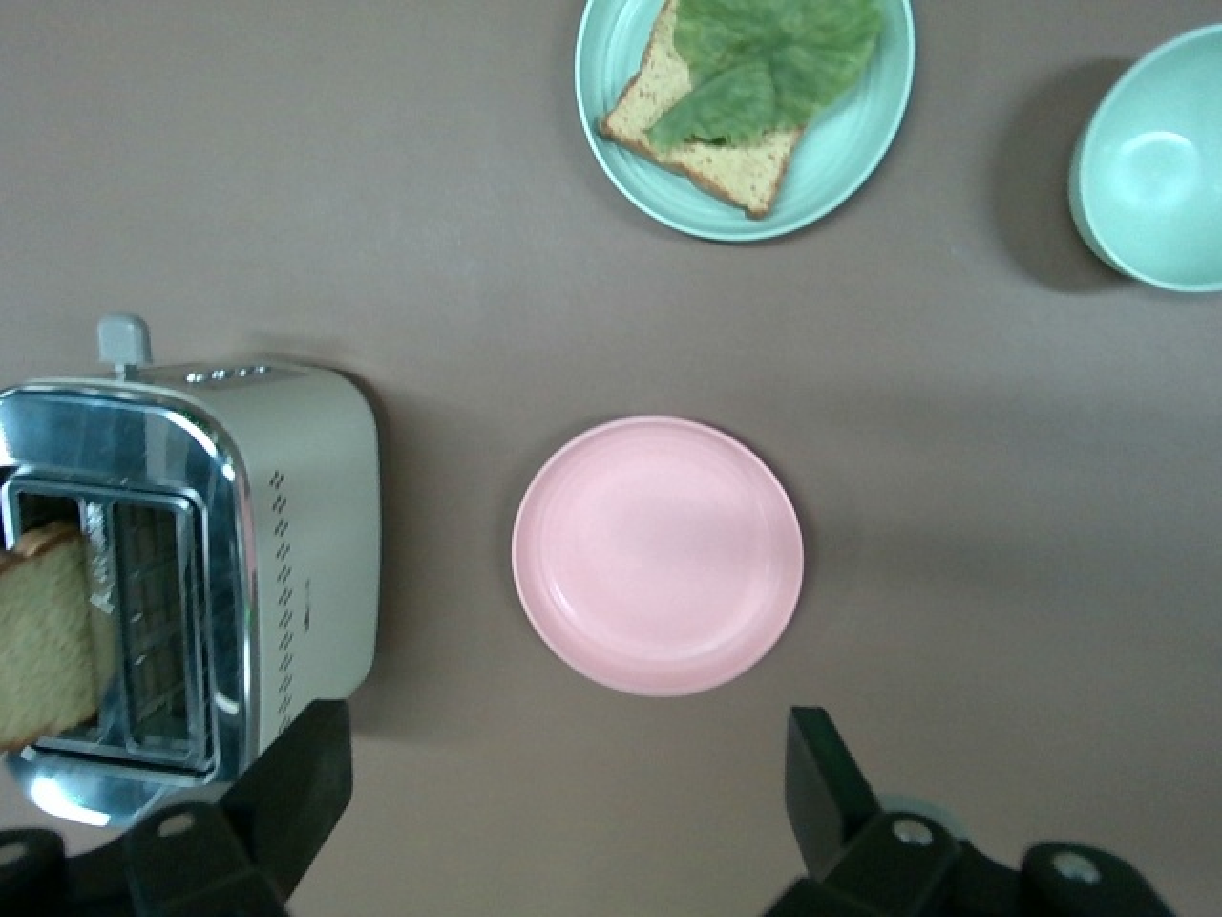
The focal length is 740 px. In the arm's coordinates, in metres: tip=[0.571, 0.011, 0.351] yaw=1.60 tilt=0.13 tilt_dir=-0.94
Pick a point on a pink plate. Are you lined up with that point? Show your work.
Pink plate: pixel (659, 554)
Spot straight below the gripper: (658, 473)
Gap right in the image ≈ -0.001 m
Gap up in the image ≈ -0.059 m
Image right, in the arm's axes = (cos(yaw), sin(yaw)) = (cos(1.60), sin(1.60)) = (-0.029, 1.000)
Image up, in the arm's axes = (-sin(yaw), cos(yaw)) = (-1.000, -0.029)
Move = gap right × image right + gap up × image up = -0.001 × (-0.029, 1.000) + (-0.059) × (-1.000, -0.029) = (0.059, 0.001) m
Target = tip + move = (0.571, 0.011) + (0.059, 0.001) = (0.630, 0.012) m
Length of the move = √(0.059² + 0.001²) = 0.059 m
Lined up (within 0.02 m)? 0.059 ≥ 0.02, so no
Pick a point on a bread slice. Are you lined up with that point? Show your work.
Bread slice: pixel (42, 640)
Spot straight below the gripper: (658, 473)
Gap right in the image ≈ -0.304 m
Gap up in the image ≈ -0.054 m
Image right, in the arm's axes = (cos(yaw), sin(yaw)) = (cos(1.60), sin(1.60)) = (-0.029, 1.000)
Image up, in the arm's axes = (-sin(yaw), cos(yaw)) = (-1.000, -0.029)
Move = gap right × image right + gap up × image up = -0.304 × (-0.029, 1.000) + (-0.054) × (-1.000, -0.029) = (0.063, -0.302) m
Target = tip + move = (0.571, 0.011) + (0.063, -0.302) = (0.634, -0.291) m
Length of the move = √(0.063² + (-0.302)²) = 0.309 m
Lined up (within 0.02 m)? 0.309 ≥ 0.02, so no
